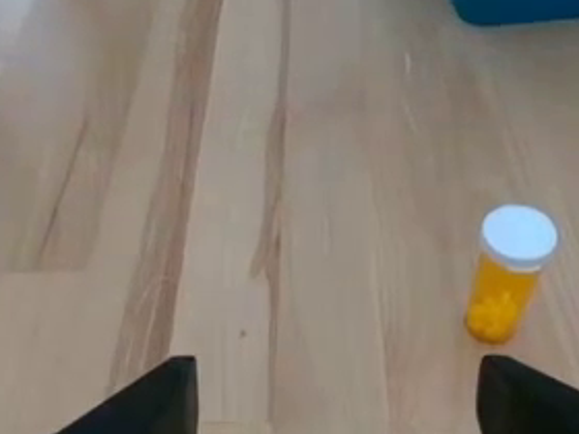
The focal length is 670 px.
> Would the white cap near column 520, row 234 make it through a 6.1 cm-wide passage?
Yes.
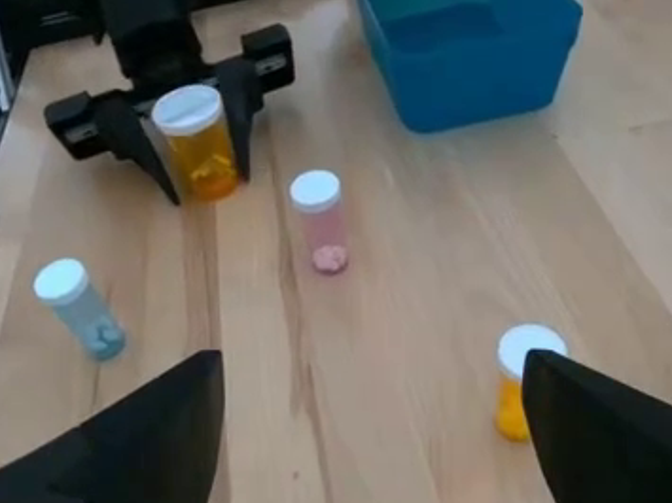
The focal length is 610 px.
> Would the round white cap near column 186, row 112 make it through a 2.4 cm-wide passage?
No.
